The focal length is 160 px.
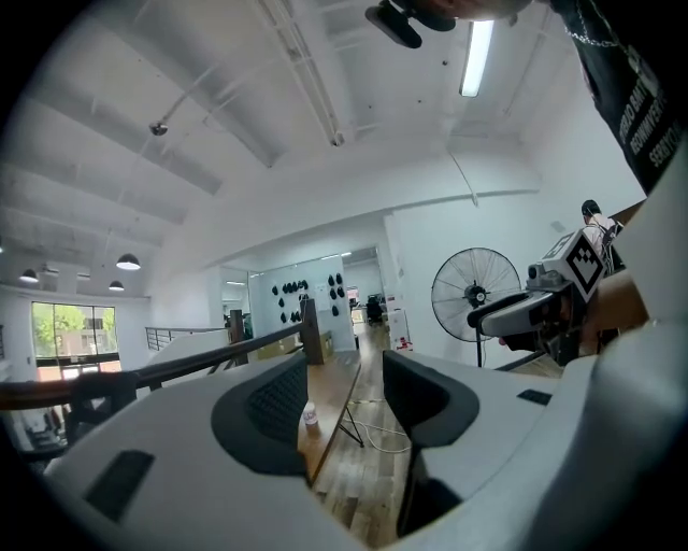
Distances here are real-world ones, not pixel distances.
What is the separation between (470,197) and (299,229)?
7.137ft

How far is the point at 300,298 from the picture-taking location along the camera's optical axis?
4.007 meters

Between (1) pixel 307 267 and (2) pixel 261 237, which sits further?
(1) pixel 307 267

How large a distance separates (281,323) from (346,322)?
5.857ft

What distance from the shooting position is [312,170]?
2.089m

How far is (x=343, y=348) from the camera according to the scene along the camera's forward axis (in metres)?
3.621

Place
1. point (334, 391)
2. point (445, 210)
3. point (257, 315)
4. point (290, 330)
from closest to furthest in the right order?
point (334, 391) < point (290, 330) < point (445, 210) < point (257, 315)

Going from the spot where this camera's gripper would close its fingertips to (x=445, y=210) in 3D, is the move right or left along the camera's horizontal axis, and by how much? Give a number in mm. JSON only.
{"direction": "right", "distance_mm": 1156}

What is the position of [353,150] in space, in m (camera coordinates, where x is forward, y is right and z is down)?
(1.975, 0.106, -1.773)

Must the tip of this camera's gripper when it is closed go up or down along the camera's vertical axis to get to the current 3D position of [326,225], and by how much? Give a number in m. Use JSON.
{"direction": "up", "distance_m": 0.669}

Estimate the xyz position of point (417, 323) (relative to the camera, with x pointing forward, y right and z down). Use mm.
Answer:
(1607, 766, 519)

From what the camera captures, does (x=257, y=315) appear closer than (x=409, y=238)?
No

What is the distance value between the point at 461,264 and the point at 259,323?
457.7 cm

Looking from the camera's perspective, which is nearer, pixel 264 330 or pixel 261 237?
pixel 261 237

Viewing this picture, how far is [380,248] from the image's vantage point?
3679 millimetres

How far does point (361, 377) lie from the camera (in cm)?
222.9

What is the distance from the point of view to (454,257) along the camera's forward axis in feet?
3.648

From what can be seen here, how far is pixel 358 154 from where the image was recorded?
1946 mm

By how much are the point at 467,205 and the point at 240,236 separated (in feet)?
10.517

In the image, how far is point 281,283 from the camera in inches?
165.29

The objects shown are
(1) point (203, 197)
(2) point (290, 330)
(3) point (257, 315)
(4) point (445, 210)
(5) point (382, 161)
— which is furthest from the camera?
(3) point (257, 315)

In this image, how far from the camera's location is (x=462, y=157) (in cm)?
159.2

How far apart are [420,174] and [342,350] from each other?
12.154 ft

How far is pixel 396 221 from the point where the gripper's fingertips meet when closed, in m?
1.891

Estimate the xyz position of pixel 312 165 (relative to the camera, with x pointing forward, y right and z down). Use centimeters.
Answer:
(210.2, -49.1, -161.5)

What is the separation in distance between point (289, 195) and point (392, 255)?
207.6 centimetres

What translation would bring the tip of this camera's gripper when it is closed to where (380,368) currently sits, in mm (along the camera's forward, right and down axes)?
(2320, 558, 1497)
